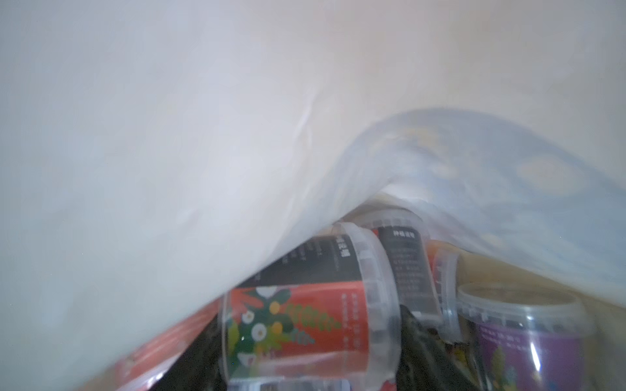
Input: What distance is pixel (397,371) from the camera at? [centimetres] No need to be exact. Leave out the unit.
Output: 6
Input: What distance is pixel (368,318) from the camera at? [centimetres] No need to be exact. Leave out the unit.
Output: 7
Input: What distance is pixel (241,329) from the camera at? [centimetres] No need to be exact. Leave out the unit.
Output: 6
